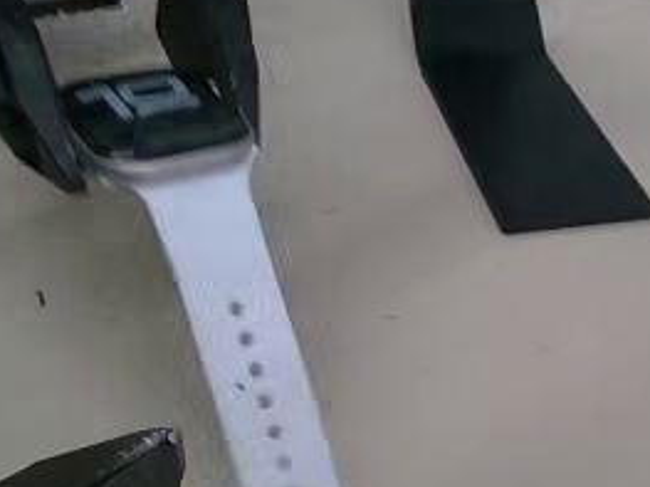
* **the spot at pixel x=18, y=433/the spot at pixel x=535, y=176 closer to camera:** The spot at pixel x=18, y=433
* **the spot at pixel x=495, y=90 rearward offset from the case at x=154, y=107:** 0.140 meters
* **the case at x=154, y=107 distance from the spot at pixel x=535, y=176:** 0.149 meters
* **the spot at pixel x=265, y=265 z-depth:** 0.199 meters
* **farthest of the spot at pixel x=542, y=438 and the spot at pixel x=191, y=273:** The spot at pixel x=542, y=438
